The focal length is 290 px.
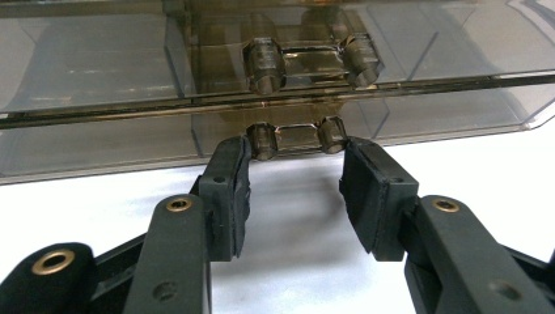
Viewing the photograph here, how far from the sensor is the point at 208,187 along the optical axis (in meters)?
0.069

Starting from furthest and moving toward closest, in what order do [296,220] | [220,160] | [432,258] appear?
[296,220] → [220,160] → [432,258]

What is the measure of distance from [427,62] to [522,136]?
0.086 metres

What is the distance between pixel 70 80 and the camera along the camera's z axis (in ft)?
0.219

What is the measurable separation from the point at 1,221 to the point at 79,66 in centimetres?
7.2

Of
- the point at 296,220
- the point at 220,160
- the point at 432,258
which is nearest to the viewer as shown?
the point at 432,258

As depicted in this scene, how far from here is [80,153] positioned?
9.0cm

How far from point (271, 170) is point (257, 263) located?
0.118 ft

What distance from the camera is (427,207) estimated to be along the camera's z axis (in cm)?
6.5

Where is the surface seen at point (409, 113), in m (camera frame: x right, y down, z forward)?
(0.045, -0.015, 0.097)

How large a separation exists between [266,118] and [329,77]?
25 mm

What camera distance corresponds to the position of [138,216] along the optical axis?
0.103 m

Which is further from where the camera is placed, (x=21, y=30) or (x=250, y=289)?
(x=250, y=289)

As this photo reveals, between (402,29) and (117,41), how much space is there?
0.070m

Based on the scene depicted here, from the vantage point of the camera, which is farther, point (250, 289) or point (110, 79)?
point (250, 289)

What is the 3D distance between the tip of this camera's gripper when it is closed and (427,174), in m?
0.053

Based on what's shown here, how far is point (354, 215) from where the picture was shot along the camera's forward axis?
89 millimetres

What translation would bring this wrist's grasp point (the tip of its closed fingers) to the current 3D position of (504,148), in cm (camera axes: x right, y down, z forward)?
(9.3, -0.6, 1.6)

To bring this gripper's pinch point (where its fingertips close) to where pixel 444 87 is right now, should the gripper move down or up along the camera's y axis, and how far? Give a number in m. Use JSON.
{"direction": "up", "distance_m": 0.024}

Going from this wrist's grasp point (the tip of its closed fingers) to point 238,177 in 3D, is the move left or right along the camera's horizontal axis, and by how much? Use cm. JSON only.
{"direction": "left", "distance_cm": 2.1}

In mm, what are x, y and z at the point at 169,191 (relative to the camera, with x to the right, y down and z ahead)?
(-39, 12, 102)

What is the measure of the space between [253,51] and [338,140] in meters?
0.039

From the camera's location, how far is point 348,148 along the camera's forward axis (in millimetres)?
89

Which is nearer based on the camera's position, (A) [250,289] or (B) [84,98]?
(B) [84,98]

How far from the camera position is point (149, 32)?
0.210ft

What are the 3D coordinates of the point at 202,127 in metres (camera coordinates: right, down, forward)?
(-0.023, -0.009, 0.087)

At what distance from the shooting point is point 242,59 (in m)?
0.071
